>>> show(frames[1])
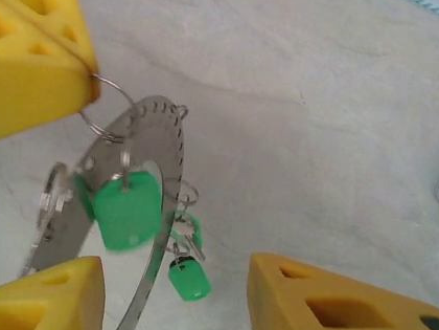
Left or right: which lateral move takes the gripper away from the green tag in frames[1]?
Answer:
right
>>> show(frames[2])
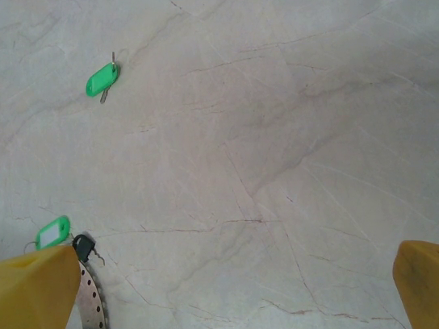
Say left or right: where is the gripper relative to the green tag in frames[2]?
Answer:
right
